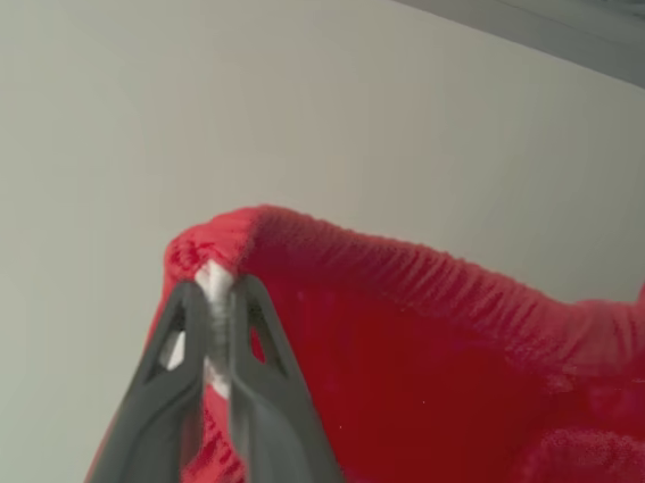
### The surface at (85,18) and the surface at (489,227): which of them is farther from the lens?
The surface at (489,227)

### Give me the range from the camera to the surface at (371,133).
399 millimeters

### Please determine how far apart the surface at (113,41) and the surface at (371,133) are.
187 millimeters

